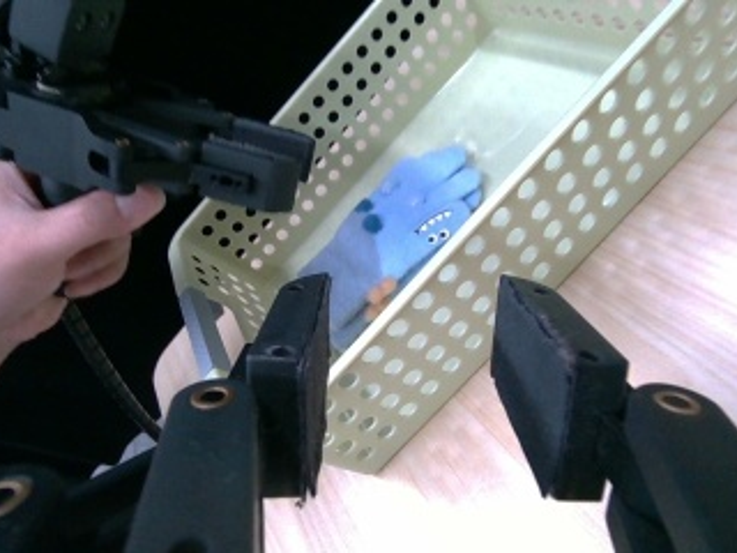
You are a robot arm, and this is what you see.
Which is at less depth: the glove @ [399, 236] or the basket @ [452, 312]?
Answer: Going with the basket.
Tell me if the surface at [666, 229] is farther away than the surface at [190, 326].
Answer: No.
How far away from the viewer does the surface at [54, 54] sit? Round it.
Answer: 20 cm from the camera.
